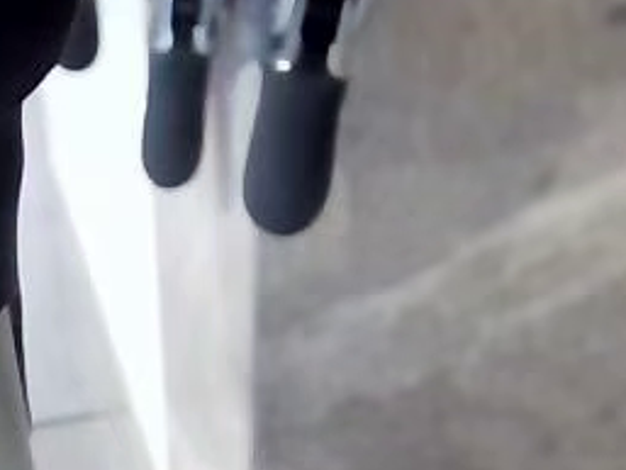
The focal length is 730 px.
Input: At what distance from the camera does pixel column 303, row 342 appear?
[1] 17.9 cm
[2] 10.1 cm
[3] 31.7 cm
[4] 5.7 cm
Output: 1
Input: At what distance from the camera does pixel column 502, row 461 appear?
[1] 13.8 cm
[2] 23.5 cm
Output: 2
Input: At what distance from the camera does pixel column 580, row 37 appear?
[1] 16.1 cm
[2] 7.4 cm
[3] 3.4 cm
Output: 1
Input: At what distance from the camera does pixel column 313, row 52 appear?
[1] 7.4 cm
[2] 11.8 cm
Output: 2
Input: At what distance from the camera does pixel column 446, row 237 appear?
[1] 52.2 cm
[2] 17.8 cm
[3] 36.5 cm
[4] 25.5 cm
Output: 2
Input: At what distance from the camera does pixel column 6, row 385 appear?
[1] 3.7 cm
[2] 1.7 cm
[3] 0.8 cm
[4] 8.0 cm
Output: 4
